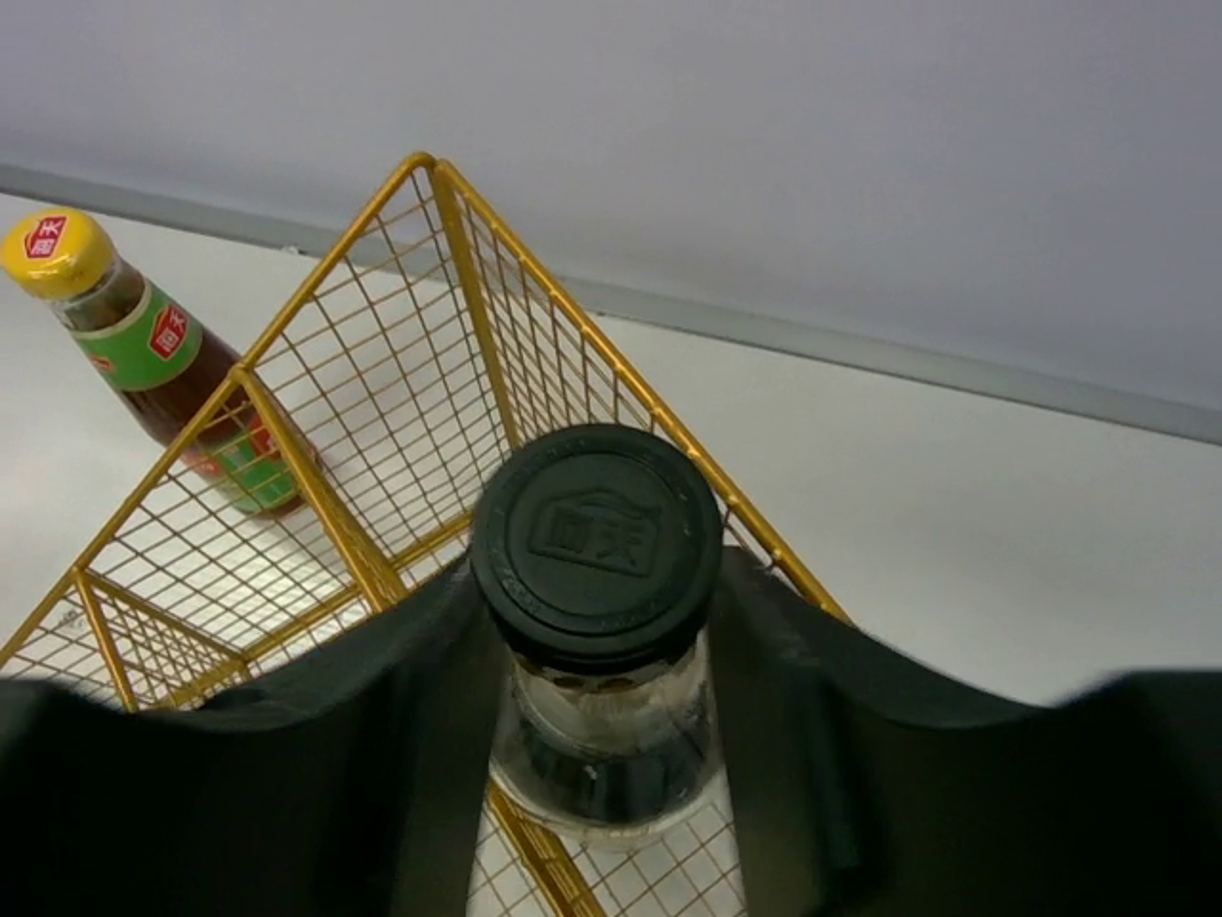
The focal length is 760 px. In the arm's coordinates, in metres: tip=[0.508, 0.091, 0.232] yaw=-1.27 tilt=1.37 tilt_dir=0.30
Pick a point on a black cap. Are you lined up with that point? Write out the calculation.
Black cap: at (596, 533)
Spot straight below the gripper: (604, 560)
Gap right in the picture ≈ 0.001 m
Gap up in the picture ≈ -0.016 m (measured parallel to the ground, though from here the point appears above the landing spot)
Picture right, in the arm's axes = (cos(yaw), sin(yaw)) = (cos(-1.27), sin(-1.27)) = (0.296, -0.955)
Picture up, in the arm's axes = (-sin(yaw), cos(yaw)) = (0.955, 0.296)
Move = gap right · picture right + gap up · picture up = 0.001 · (0.296, -0.955) + (-0.016) · (0.955, 0.296) = (-0.015, -0.006) m
Target = tip + move = (0.508, 0.091) + (-0.015, -0.006) = (0.493, 0.085) m
Distance to move = √((-0.015)² + (-0.006)²) = 0.016 m
Lined up (within 0.02 m)? 0.016 < 0.02, so yes
